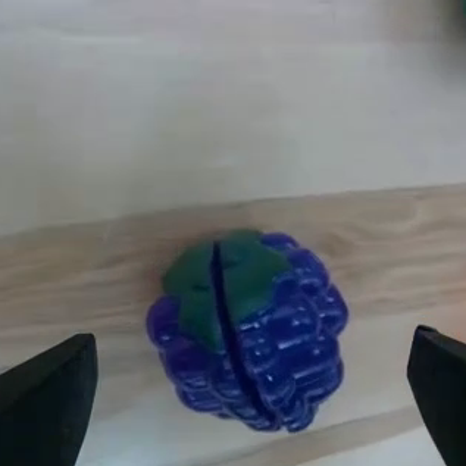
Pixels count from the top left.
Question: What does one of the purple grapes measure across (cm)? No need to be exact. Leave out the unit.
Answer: 5

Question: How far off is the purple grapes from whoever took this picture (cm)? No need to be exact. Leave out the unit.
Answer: 10

